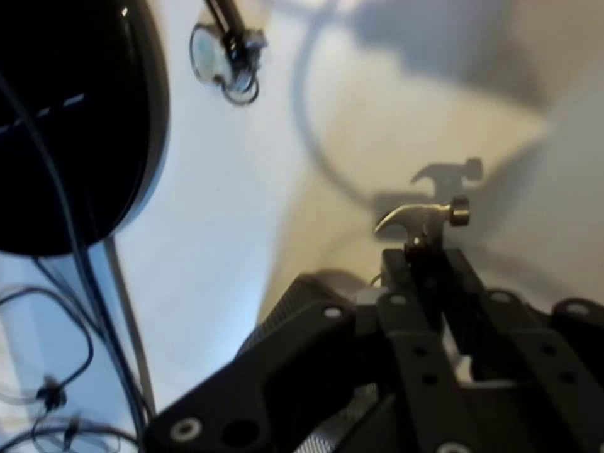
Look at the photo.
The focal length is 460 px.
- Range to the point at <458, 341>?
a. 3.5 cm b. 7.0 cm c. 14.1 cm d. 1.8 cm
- c
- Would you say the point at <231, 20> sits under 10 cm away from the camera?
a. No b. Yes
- a
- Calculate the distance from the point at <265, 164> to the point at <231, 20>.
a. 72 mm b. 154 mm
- a
